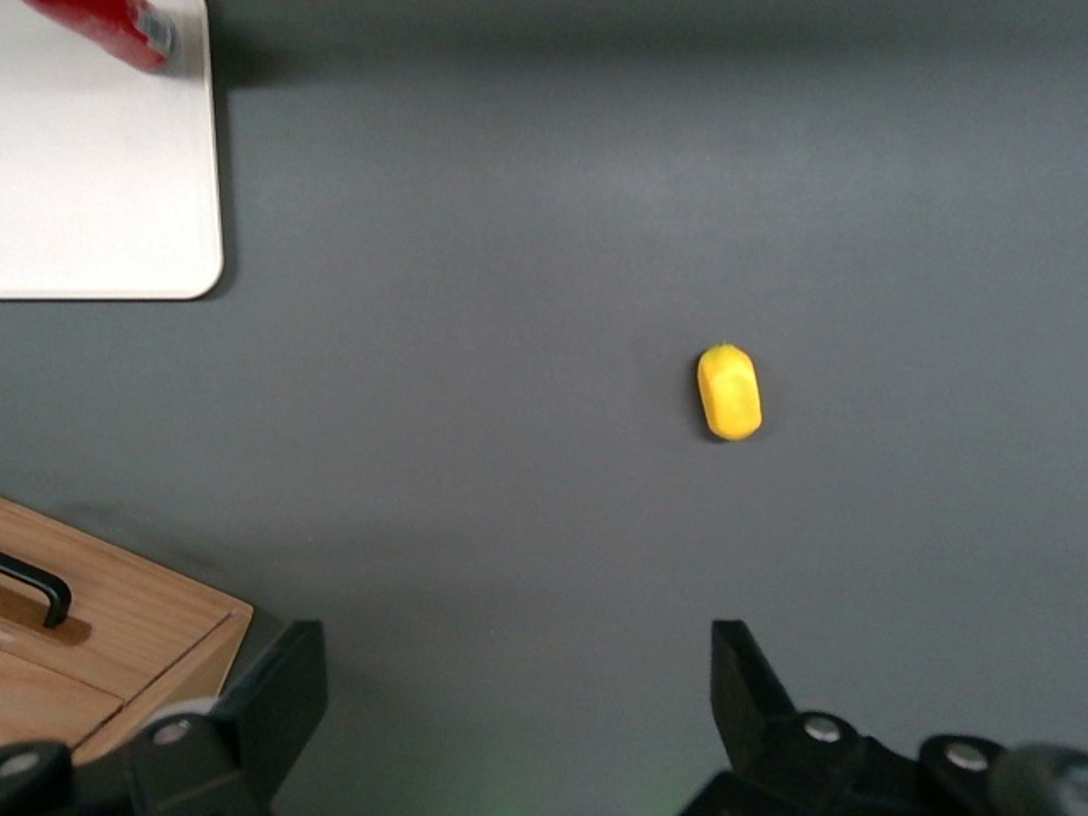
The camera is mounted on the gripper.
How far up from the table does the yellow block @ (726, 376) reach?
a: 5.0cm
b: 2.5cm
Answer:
a
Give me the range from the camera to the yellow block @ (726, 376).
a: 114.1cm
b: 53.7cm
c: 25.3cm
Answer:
b
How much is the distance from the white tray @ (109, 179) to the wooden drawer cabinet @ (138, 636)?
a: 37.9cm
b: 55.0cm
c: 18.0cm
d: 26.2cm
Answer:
a
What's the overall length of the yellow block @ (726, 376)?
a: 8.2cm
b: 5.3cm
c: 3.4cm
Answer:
a
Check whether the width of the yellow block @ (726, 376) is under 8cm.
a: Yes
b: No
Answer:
a
